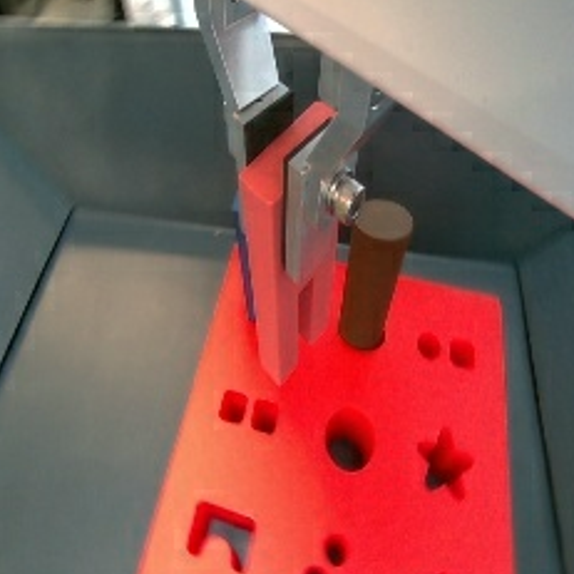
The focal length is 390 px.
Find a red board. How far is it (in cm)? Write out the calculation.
Pixel: (359, 485)
Opposite edges: (180, 441), (505, 441)
Size in the image = 505 - 180 = 325 px
Actual size ≈ 23.3 cm
Distance from the camera = focal length * actual size / size in the image = 390 * 23.3 / 325 = 28.0 cm
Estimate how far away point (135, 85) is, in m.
0.353
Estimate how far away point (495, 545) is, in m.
0.246
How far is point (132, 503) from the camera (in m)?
0.318
